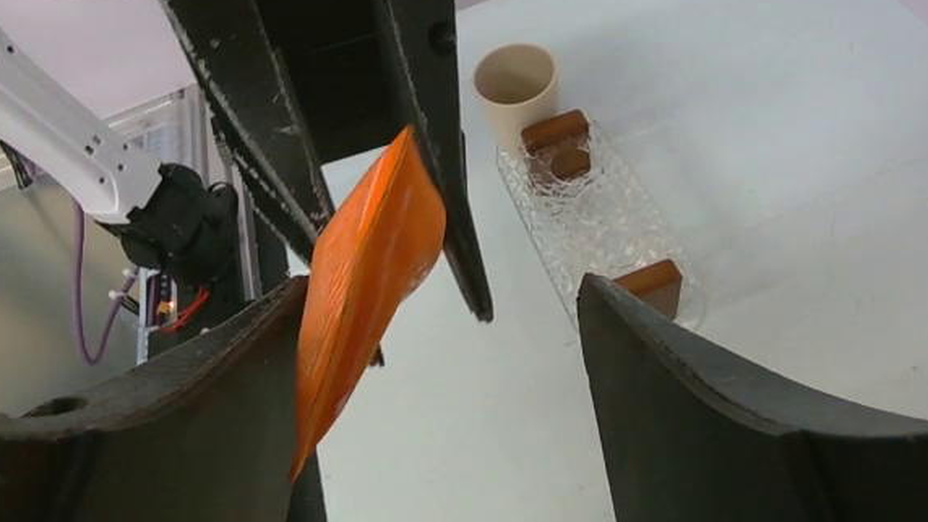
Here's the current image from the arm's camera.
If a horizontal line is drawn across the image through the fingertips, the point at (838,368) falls below it.
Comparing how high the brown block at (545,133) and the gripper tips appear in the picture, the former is higher.
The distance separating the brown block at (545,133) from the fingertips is 43.6 cm.
